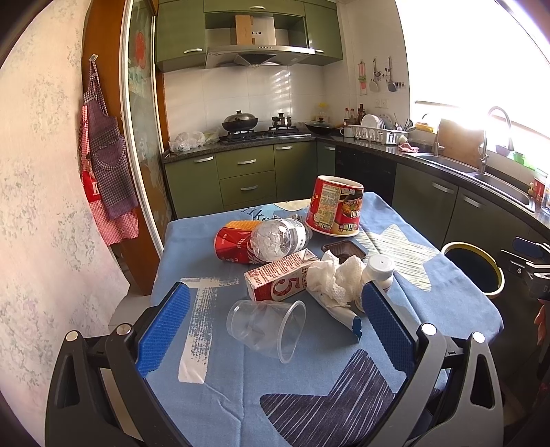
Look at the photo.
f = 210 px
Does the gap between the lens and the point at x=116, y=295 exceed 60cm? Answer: yep
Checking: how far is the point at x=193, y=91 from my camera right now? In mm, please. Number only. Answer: 1599
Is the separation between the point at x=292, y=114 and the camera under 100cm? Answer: nope
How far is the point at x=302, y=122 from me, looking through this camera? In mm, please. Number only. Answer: 2068
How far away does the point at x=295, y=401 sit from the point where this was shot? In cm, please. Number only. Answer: 17.6
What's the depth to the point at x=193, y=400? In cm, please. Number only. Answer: 17.4
